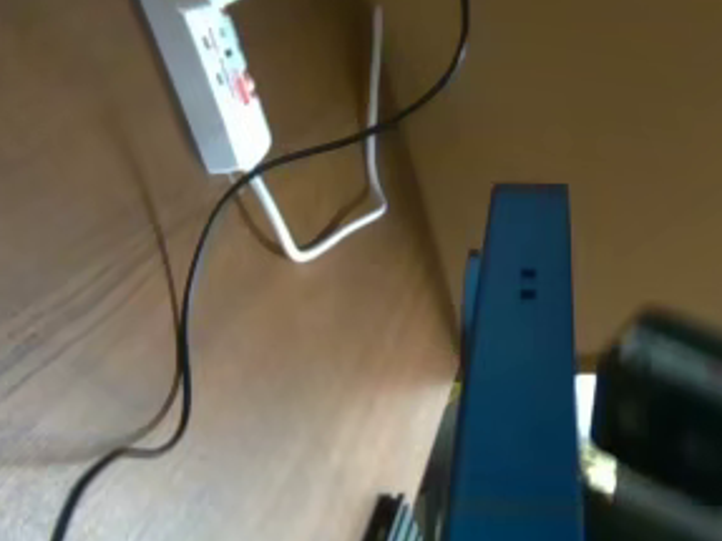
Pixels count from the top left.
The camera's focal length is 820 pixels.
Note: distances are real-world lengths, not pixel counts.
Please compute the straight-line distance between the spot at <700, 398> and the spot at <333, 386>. 516mm
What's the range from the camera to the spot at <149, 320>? 493mm
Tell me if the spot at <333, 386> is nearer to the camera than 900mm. yes
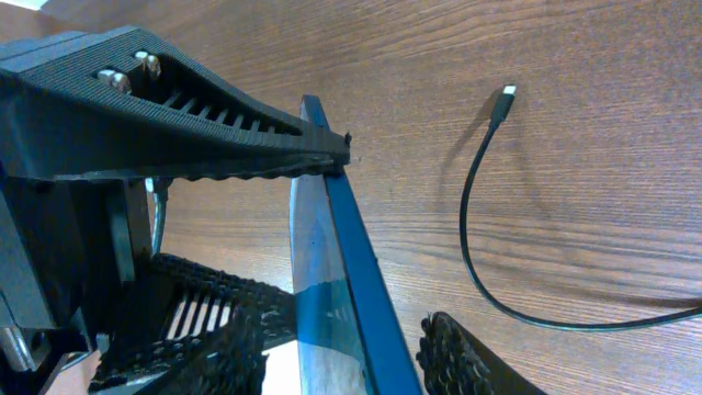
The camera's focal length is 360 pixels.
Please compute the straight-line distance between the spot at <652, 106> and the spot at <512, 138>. 76mm
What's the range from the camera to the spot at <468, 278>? 272mm
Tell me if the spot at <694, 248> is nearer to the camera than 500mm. yes
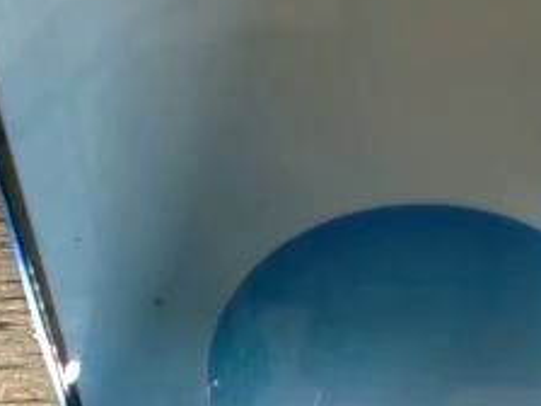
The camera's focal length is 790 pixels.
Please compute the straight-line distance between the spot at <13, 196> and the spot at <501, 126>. 42mm
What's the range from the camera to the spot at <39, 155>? 70mm
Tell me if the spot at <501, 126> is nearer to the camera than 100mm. yes
